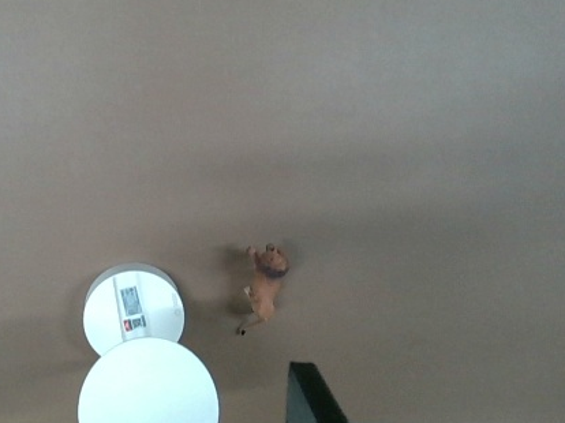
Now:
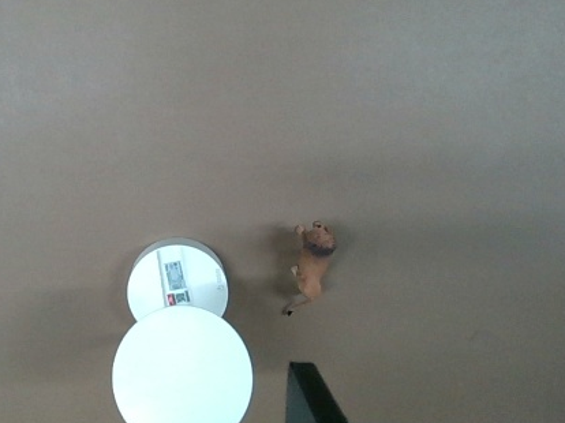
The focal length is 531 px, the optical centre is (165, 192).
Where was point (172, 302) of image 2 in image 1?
[128, 327]
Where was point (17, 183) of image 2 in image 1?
out of view
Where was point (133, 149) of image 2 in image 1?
[86, 174]
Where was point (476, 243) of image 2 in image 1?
[414, 258]
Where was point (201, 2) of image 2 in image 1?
[153, 28]
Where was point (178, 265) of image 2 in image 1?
[133, 290]
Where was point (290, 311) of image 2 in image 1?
[243, 331]
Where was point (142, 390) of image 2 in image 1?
out of view
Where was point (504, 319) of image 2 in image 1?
[439, 328]
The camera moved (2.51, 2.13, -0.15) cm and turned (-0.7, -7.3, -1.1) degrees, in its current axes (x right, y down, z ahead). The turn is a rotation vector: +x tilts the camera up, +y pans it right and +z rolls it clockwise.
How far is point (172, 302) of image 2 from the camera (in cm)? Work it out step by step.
In image 1: (128, 327)
Lens distortion: small
With the camera's turn undone = (128, 327) rotated by (0.7, 7.3, 1.1) degrees = (193, 320)
Disparity in x = 193 - 172 = 21 px
Pixels from centre = 193 - 165 = 28 px
Depth = (focal length * move right - pixels from centre * move ahead) / disparity = (531 * 2.51 - 28 * (-0.15)) / 21 = (1332.81 - (-4.2)) / 21 = 1337.01 / 21 = 63.7 cm
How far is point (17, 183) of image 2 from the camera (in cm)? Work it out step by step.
In image 1: out of view, so can't triangulate
Estimated depth ~ 63.3 cm
